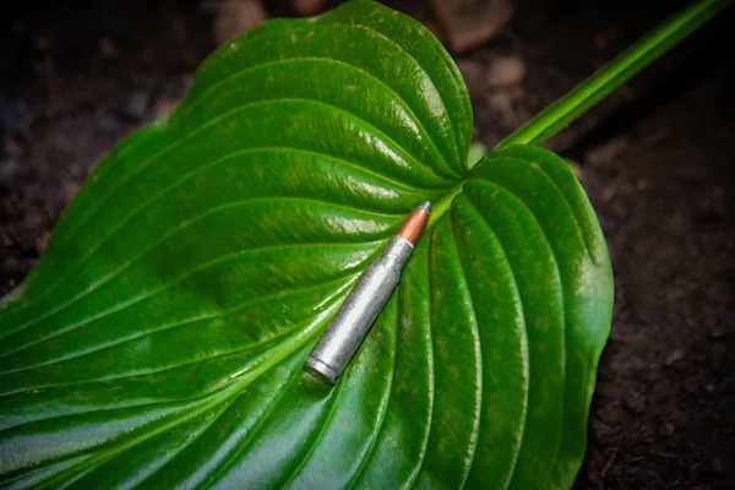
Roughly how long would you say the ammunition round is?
6 cm
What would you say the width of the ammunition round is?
1 cm
